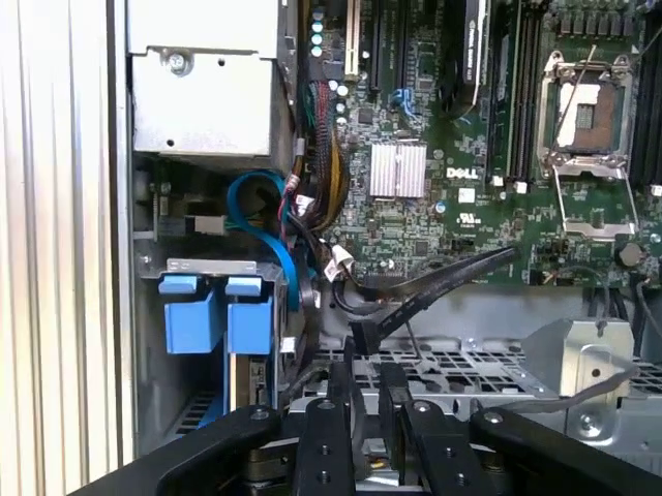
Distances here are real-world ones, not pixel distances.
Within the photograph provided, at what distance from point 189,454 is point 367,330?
0.343ft

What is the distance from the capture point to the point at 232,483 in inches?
3.88

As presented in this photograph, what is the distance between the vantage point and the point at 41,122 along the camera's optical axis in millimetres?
340

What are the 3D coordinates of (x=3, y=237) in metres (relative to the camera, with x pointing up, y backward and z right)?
(0.013, -0.347, -0.282)

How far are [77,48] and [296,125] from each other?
0.639 feet

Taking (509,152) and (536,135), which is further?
(536,135)

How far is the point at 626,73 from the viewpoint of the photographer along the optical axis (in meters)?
0.330

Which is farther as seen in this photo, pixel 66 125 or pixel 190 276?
pixel 66 125

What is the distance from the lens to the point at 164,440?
247 mm

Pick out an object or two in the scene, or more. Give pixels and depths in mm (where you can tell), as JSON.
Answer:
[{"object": "perforated drive cage", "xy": [485, 366], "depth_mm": 328}, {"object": "blue wire", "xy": [279, 248]}, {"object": "black flat disk wire", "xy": [434, 288]}]

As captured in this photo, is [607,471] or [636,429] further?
[636,429]

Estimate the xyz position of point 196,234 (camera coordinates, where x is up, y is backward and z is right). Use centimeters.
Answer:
(1.2, -25.6, -8.5)

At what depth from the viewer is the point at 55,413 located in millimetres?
365

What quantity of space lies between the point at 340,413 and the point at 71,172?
345mm

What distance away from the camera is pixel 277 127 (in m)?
0.212

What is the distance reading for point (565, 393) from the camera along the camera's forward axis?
0.275 meters

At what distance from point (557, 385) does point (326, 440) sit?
24.7cm

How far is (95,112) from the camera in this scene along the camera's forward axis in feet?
0.580
